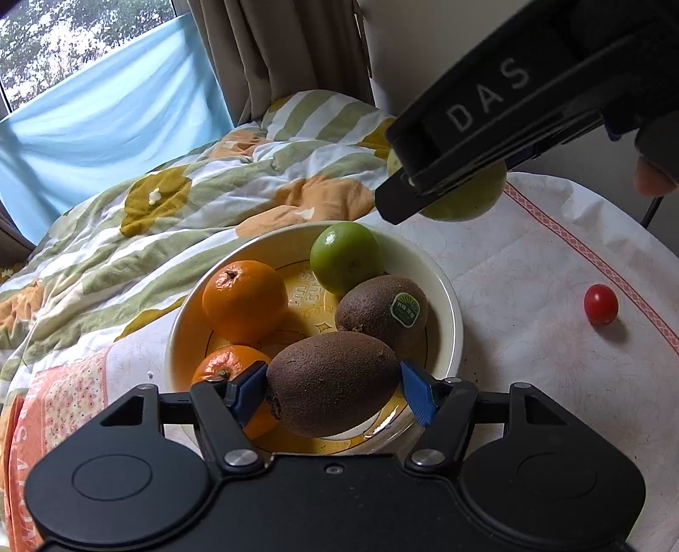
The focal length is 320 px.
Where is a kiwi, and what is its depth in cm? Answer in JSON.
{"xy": [326, 382], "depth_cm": 12.1}
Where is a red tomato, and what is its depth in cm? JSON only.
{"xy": [599, 297], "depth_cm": 17.8}
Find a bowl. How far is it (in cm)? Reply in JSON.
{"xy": [284, 250], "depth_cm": 26.5}
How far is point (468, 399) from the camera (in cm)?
8.7
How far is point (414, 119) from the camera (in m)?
0.061
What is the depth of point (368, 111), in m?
0.861
